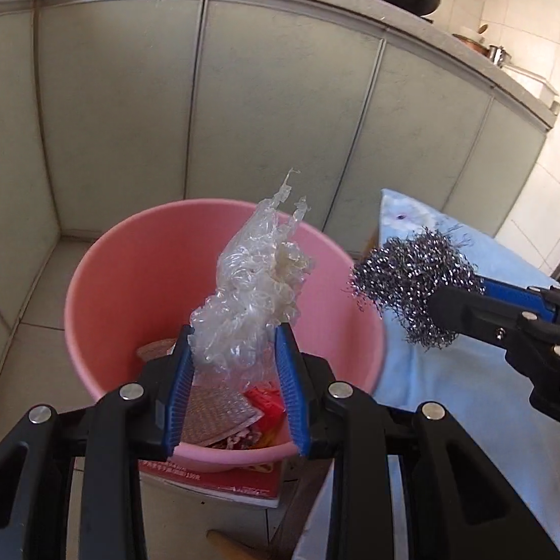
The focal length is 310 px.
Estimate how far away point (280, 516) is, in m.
0.437
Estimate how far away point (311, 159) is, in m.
0.730
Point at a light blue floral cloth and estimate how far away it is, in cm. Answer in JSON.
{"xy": [467, 376], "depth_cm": 18.9}
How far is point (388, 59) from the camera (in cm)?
54.5
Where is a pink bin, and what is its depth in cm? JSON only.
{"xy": [139, 283], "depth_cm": 27.4}
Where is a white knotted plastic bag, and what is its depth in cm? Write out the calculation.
Position in the image: (263, 269)
Endpoints: (216, 272), (295, 300)
Span in pixels = sqrt((295 - 216)**2 + (300 - 272)**2) = 84 px
Physical span ~ 3.6 cm
Distance = focal length * physical span / span in pixels = 310 * 3.6 / 84 = 13.3 cm
